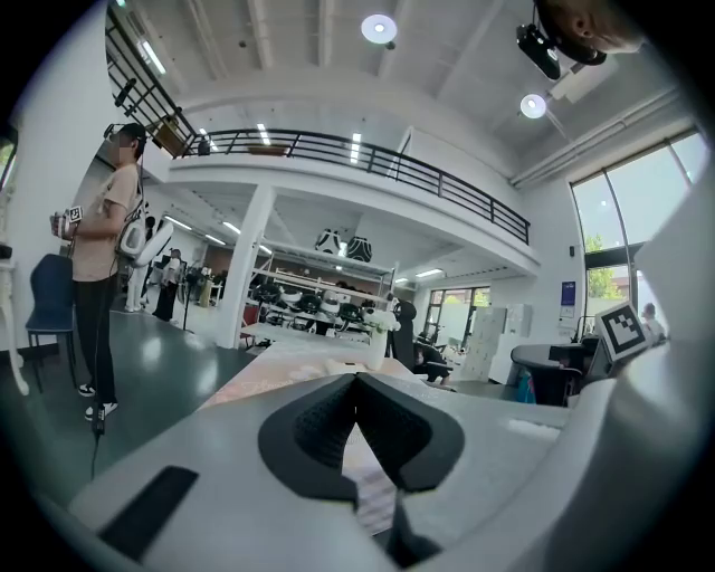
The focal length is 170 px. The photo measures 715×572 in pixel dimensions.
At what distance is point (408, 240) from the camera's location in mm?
3503

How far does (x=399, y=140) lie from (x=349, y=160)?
299.7 centimetres

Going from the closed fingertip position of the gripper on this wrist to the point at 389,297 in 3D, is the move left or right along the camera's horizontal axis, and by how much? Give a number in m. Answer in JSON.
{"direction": "right", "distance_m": 0.452}

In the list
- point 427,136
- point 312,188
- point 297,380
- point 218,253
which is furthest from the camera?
point 218,253

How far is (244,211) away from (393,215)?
12.064 feet

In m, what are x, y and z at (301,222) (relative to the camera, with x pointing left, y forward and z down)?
(1.309, 3.849, -1.579)

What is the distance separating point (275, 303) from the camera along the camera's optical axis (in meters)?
2.128

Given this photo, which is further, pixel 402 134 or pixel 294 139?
pixel 402 134

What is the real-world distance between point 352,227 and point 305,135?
6.661 ft

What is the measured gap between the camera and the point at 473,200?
270.8cm

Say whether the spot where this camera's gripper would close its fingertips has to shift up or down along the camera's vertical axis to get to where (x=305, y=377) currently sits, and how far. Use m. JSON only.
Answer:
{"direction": "down", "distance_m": 0.262}

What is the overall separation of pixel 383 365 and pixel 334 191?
2.246 m

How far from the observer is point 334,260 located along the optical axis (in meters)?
2.399

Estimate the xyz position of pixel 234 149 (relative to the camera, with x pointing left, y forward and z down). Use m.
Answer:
(2.322, 2.274, -2.669)

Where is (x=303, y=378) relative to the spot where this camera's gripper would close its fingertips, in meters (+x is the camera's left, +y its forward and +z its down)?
(0.187, 0.422, 0.260)

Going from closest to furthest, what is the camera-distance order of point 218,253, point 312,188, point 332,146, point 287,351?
1. point 287,351
2. point 312,188
3. point 332,146
4. point 218,253

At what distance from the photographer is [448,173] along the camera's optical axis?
8.522 feet

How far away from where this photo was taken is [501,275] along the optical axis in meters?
3.448

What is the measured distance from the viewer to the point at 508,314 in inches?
112.22

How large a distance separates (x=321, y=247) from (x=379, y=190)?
3.839 ft

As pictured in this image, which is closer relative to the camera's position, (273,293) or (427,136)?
(273,293)

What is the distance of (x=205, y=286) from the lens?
14.622 feet

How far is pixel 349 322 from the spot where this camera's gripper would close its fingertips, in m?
2.119

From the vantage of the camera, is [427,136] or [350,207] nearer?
[350,207]

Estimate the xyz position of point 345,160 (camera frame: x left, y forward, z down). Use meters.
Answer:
(0.159, 2.487, -2.185)

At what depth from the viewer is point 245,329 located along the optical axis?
2.142m

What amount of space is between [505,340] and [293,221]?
5.527m
